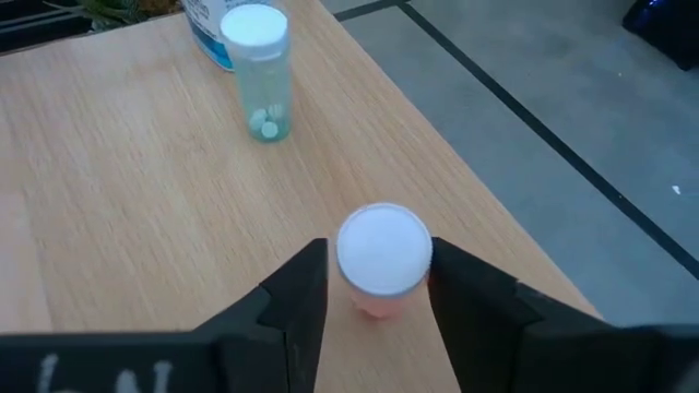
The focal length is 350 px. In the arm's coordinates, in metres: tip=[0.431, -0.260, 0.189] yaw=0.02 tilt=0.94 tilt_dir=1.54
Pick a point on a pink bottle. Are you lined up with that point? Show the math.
Pink bottle: at (382, 268)
Spot straight below the gripper: (382, 253)
Error right in the image ≈ -0.002 m
Error up in the image ≈ -0.011 m
Image right, in the arm's axes = (cos(yaw), sin(yaw)) = (cos(0.02), sin(0.02)) = (1.000, 0.020)
Image up, in the arm's axes = (-sin(yaw), cos(yaw)) = (-0.020, 1.000)
Move = error right × image right + error up × image up = -0.002 × (1.000, 0.020) + (-0.011) × (-0.020, 1.000) = (-0.002, -0.011) m
Goal = tip + move = (0.431, -0.260) + (-0.002, -0.011) = (0.429, -0.271) m
Distance to move = √((-0.002)² + (-0.011)²) = 0.011 m
Lined up (within 0.02 m)? 0.011 < 0.02, so yes
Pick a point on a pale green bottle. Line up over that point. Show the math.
Pale green bottle: at (263, 81)
Spot straight below the gripper: (382, 253)
Error right in the image ≈ -0.047 m
Error up in the image ≈ 0.075 m
Image right, in the arm's axes = (cos(yaw), sin(yaw)) = (cos(0.02), sin(0.02)) = (1.000, 0.020)
Image up, in the arm's axes = (-sin(yaw), cos(yaw)) = (-0.020, 1.000)
Move = error right × image right + error up × image up = -0.047 × (1.000, 0.020) + 0.075 × (-0.020, 1.000) = (-0.049, 0.074) m
Goal = tip + move = (0.431, -0.260) + (-0.049, 0.074) = (0.382, -0.186) m
Distance to move = √((-0.049)² + 0.074²) = 0.089 m
Already lined up (within 0.02 m)? 0.089 ≥ 0.02, so no
